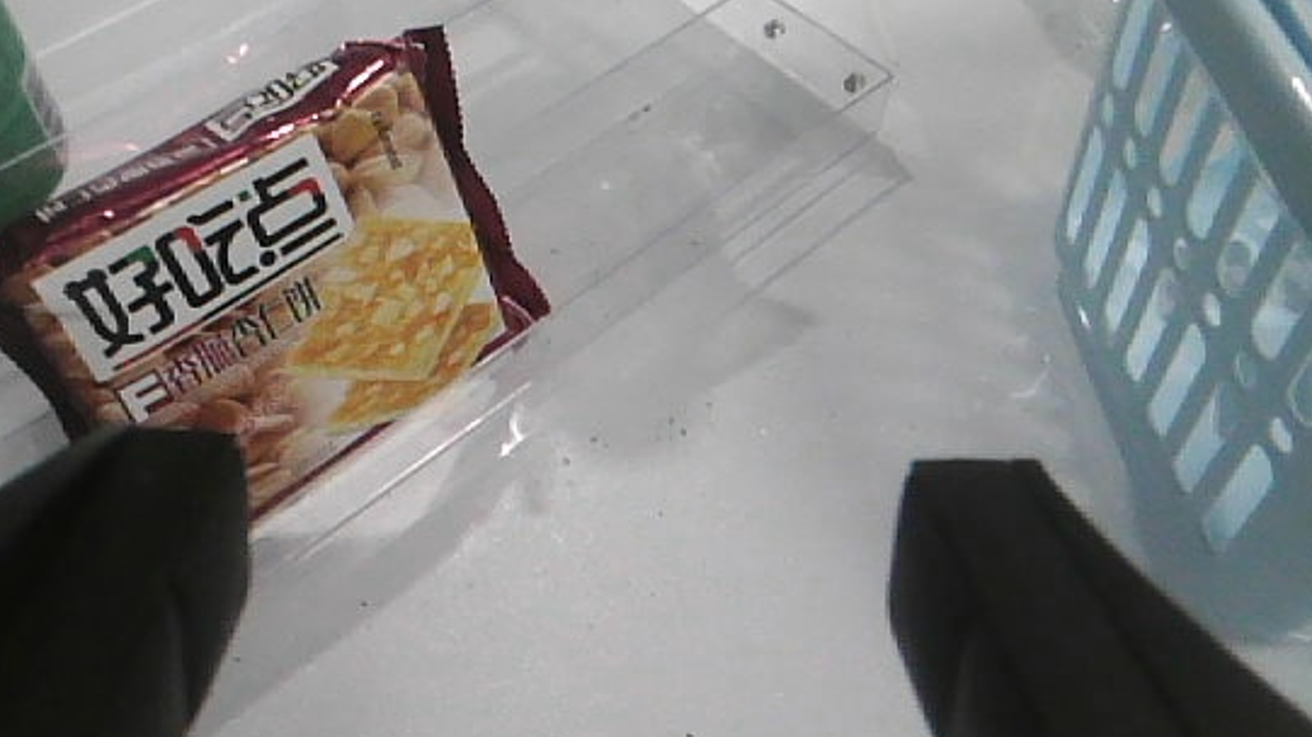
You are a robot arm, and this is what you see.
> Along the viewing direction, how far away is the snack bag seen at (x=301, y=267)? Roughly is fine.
It's about 33 cm away.
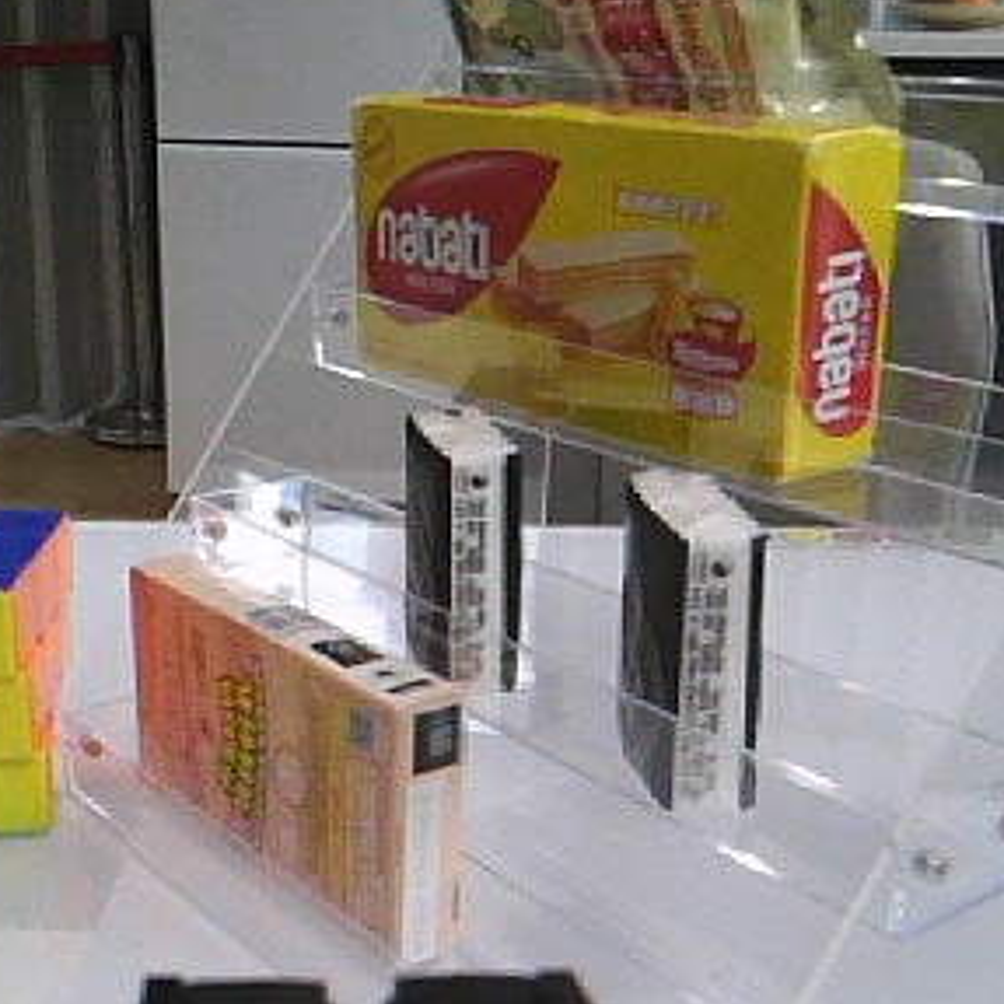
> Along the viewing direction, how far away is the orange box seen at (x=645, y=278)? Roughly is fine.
It's about 49 cm away.
